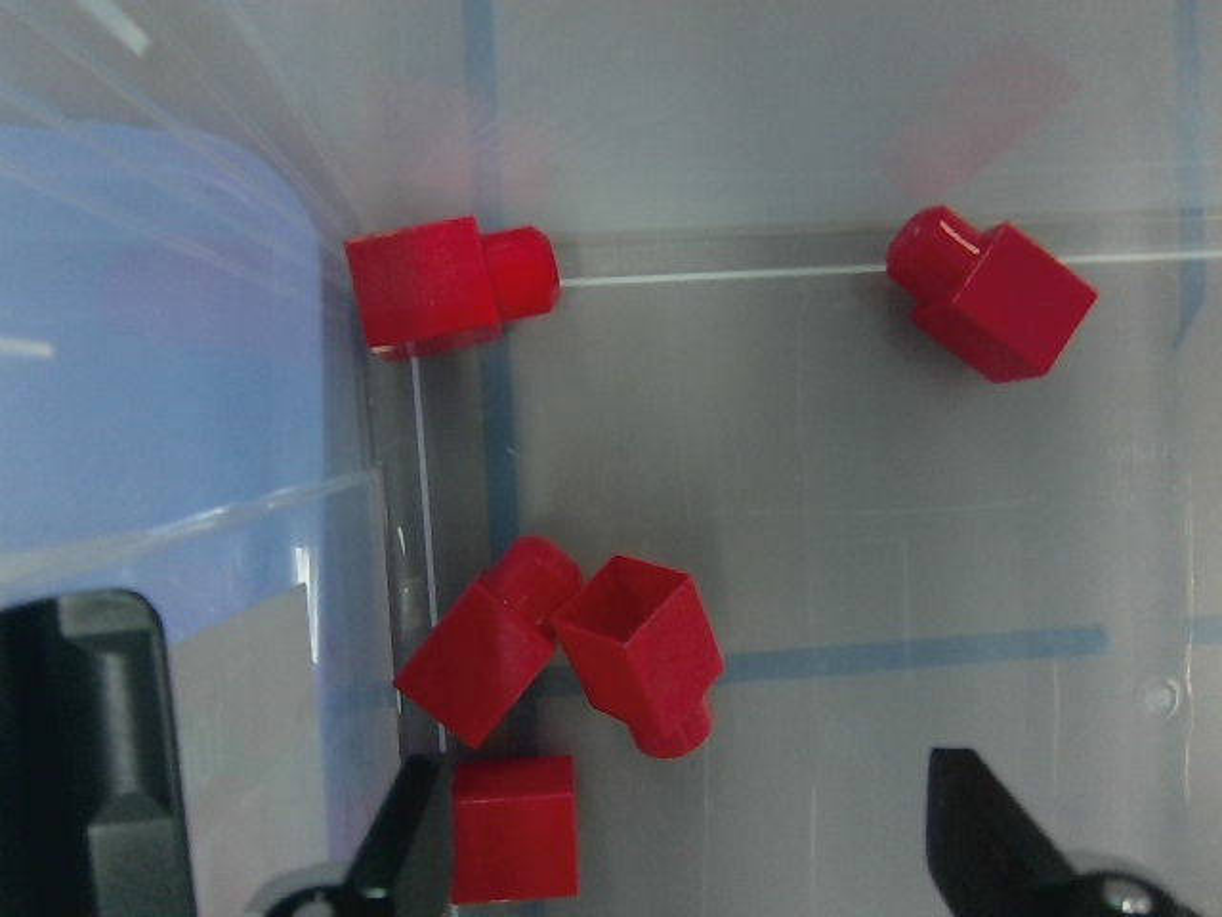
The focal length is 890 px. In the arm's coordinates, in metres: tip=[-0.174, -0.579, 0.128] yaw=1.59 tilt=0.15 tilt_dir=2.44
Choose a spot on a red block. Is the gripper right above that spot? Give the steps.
Red block: pixel (999, 300)
Spot straight below the gripper: (635, 676)
Offset right in the image ~ 0.114 m
Offset up in the image ~ 0.104 m
Image right, in the arm's axes = (cos(yaw), sin(yaw)) = (cos(1.59), sin(1.59)) = (-0.019, 1.000)
Image up, in the arm's axes = (-sin(yaw), cos(yaw)) = (-1.000, -0.019)
Move = offset right * image right + offset up * image up = 0.114 * (-0.019, 1.000) + 0.104 * (-1.000, -0.019) = (-0.106, 0.112) m
New position = tip + move = (-0.174, -0.579) + (-0.106, 0.112) = (-0.280, -0.467) m
Distance to move = sqrt((-0.106)**2 + 0.112**2) = 0.154 m
Lined up (within 0.02 m)? 0.154 >= 0.02, so no
